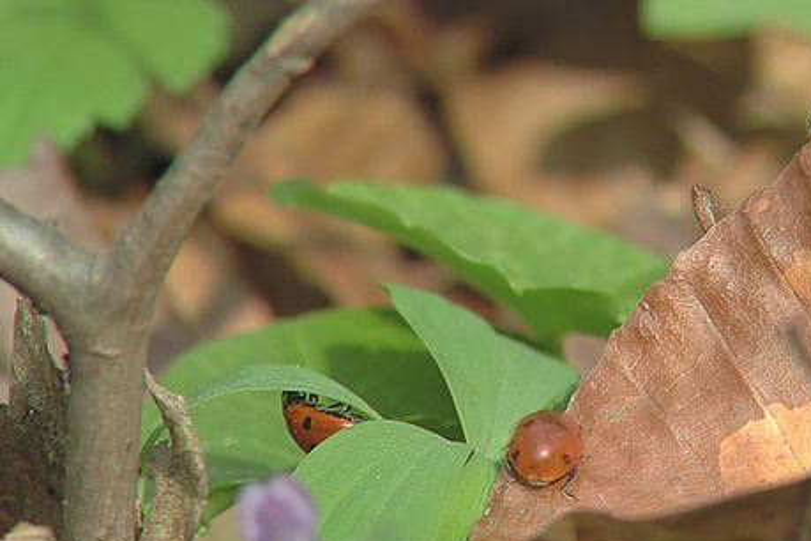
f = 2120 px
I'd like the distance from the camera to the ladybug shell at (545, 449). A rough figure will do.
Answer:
Its depth is about 6 inches.
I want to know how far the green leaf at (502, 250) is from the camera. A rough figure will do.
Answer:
Looks like 9 inches.
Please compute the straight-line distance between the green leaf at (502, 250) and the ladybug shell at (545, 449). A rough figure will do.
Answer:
Close to 3 inches.
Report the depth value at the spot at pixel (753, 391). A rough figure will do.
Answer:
Approximately 6 inches.
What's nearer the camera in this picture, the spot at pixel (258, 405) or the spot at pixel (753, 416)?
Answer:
That would be the spot at pixel (753, 416).
